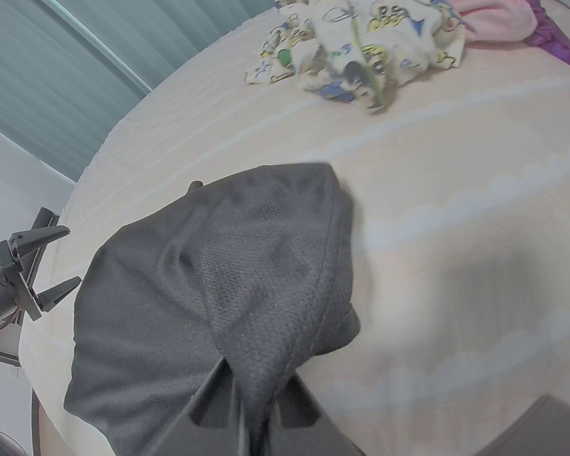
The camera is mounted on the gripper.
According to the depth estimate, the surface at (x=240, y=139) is 22 cm from the camera.
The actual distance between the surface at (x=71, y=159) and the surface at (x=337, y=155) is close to 257 cm.
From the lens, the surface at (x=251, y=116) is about 23 cm away.
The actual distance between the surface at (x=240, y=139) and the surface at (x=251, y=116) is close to 4 cm.
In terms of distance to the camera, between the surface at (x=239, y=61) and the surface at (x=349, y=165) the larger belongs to the surface at (x=239, y=61).
